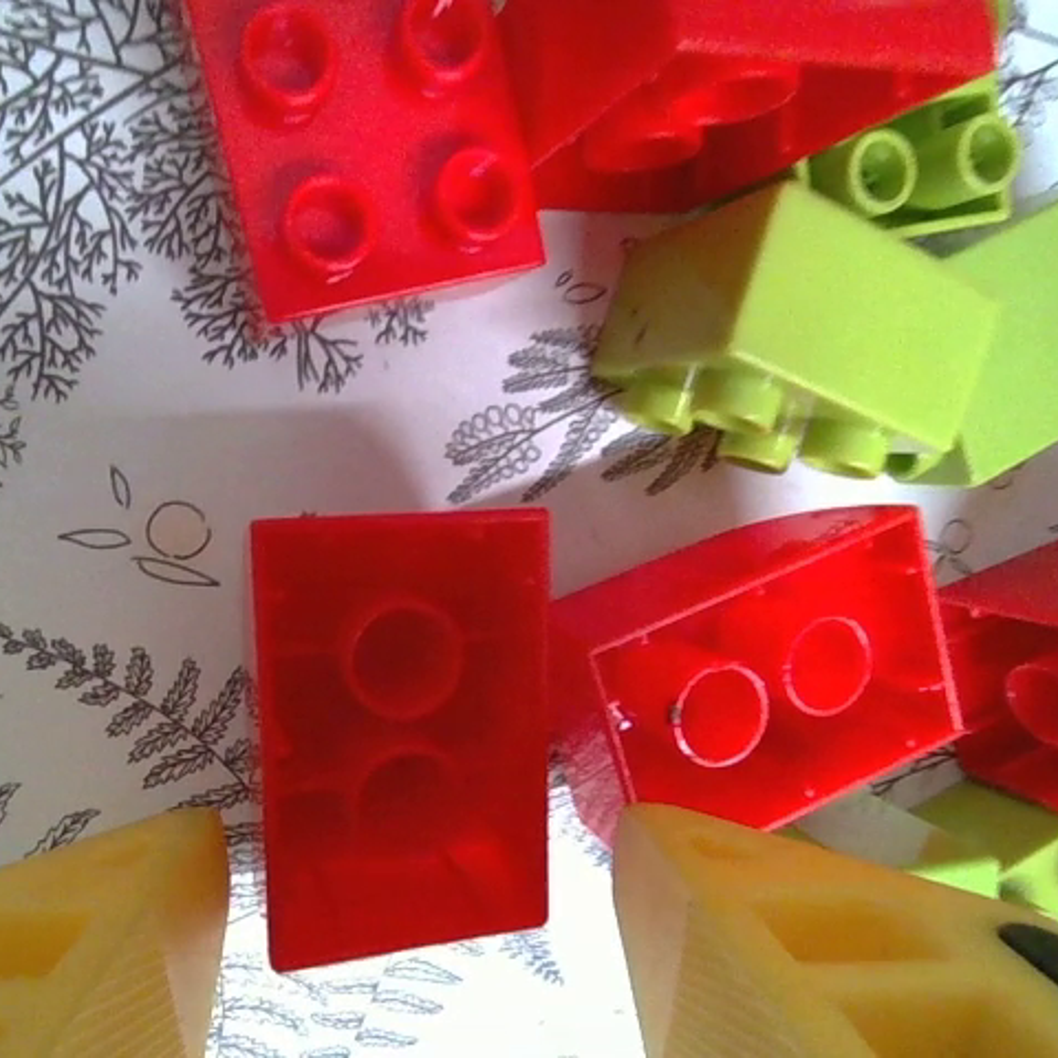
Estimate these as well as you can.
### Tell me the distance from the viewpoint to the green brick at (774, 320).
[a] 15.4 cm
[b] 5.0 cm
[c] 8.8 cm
[c]

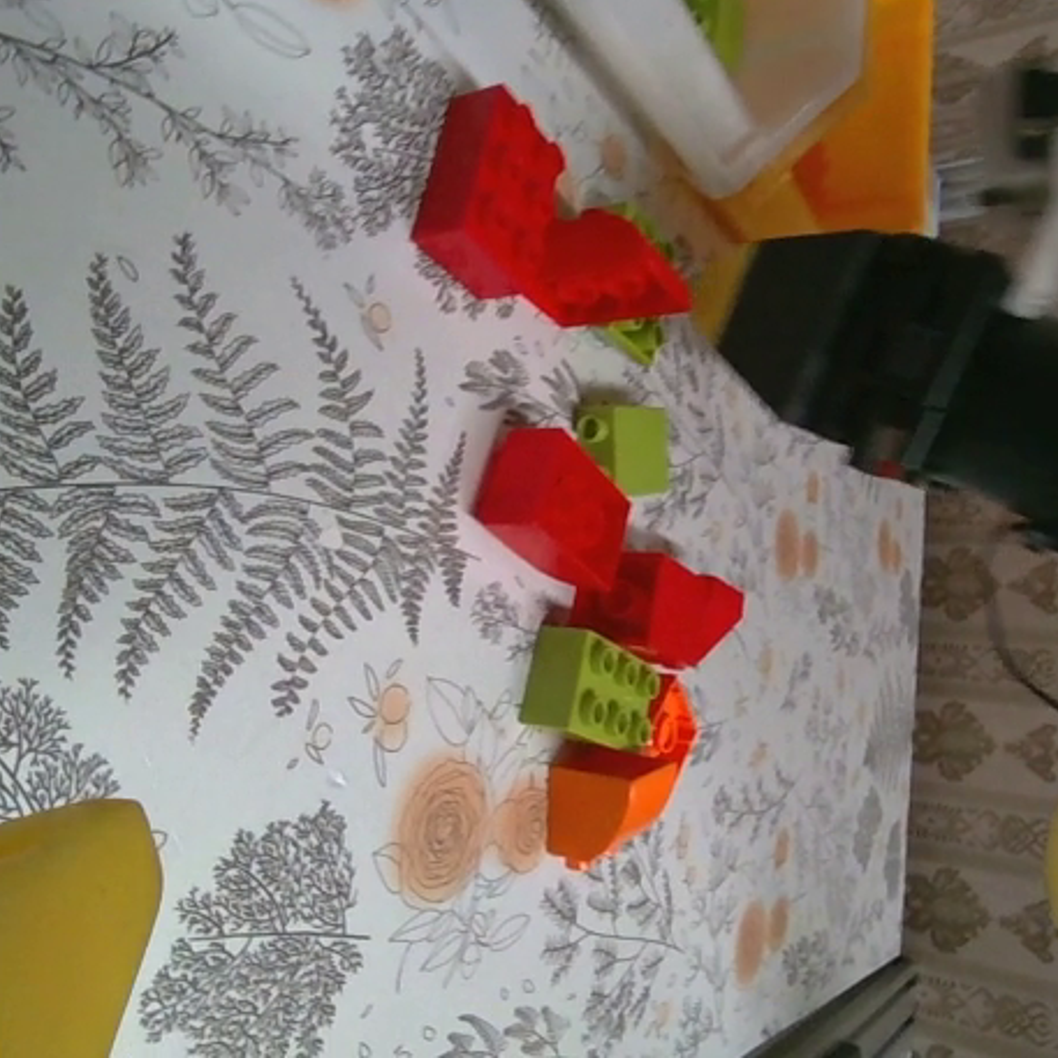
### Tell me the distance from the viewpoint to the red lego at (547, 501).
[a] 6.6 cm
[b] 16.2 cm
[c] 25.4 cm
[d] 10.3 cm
[c]

